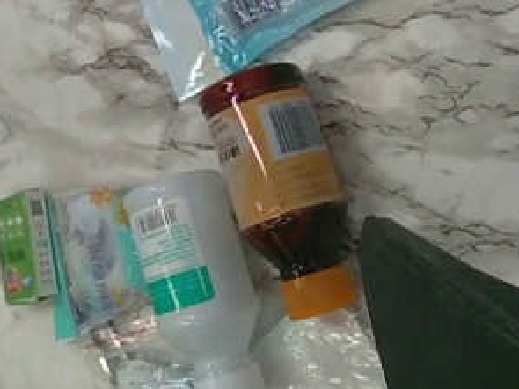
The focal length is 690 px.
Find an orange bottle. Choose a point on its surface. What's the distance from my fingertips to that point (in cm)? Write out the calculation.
Where the fingertips would meet: pixel (155, 234), depth: about 14.9 cm
Orange bottle: pixel (287, 196), depth: about 26.3 cm
Forward = object depth - fingertip depth = 26.3 - 14.9 = 11.4 cm
Right of the fingertips: about 4.5 cm
Down from the fingertips: about 0.1 cm
Distance = sqrt(forward^2 + right^2 + down^2) = sqrt(11.4^2 + 4.5^2 + 0.1^2) = 12.3 cm
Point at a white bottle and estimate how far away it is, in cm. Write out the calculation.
Location: (197, 275)
Opposite edges: (153, 307), (250, 282)
Apparent span = sqrt((250 - 153)^2 + (307 - 282)^2) = 100 px
Physical span: about 4.2 cm
Distance from the camera = focal length * physical span / apparent span = 690 * 4.2 / 100 = 29.0 cm
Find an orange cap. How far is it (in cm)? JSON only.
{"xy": [329, 289], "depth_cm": 26.2}
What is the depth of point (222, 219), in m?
0.294
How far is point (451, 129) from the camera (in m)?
0.271
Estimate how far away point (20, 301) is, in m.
0.371
